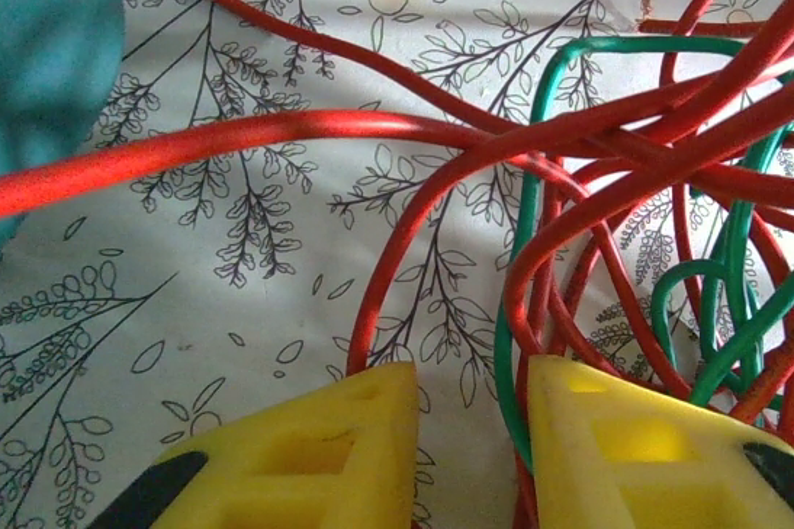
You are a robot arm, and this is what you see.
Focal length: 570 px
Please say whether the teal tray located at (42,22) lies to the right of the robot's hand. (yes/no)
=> No.
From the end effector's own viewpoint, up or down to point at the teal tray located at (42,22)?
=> Up.
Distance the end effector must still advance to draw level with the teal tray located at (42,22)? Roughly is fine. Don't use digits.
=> One centimetre.
